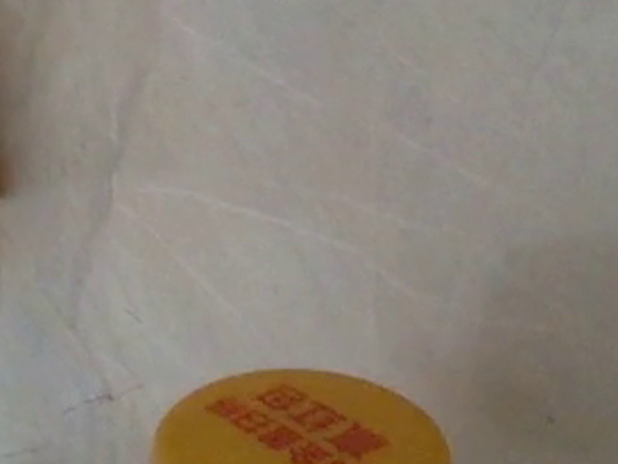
Question: How far from the camera would you say the point at (234,121) is? Report lengths in mm. No need to be exact.
Answer: 129mm or so.

Question: Report the depth value at the point at (318,306). Report lengths in mm. No need to be exact.
Answer: I'd estimate 125mm.

Question: which one is more distant the point at (304,48) or the point at (93,213)
Answer: The point at (93,213) is the more distant one.

Question: How far do you reckon the point at (93,213) is from the point at (132,433)? Report lengths in mm. No need to be exact.
Answer: About 43mm, straight-line.

Question: Distance of the point at (503,356) from the lens? Report lengths in mm. No need to be exact.
Answer: The camera is 103mm from the point at (503,356).

Question: The point at (132,433) and the point at (453,297): which one is nearer to the camera?
Answer: I'd say the point at (453,297).

Question: The point at (304,48) and the point at (234,121): distance? Report lengths in mm. No need to be exact.
Answer: Around 19mm, point to point.

Question: What is the direct line distance between the point at (318,306) and the point at (453,297)? Report lengths in mm. No need to be exact.
Answer: I get 25mm.

